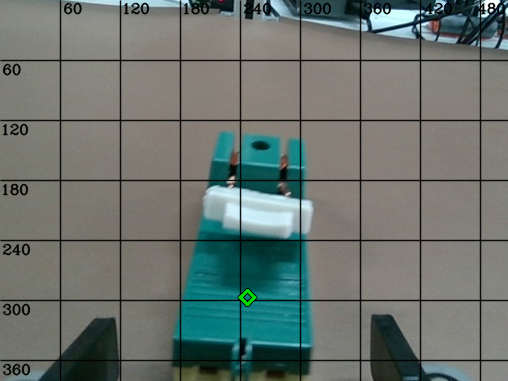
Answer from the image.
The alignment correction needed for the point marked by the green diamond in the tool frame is zero centimetres right and two centimetres up.
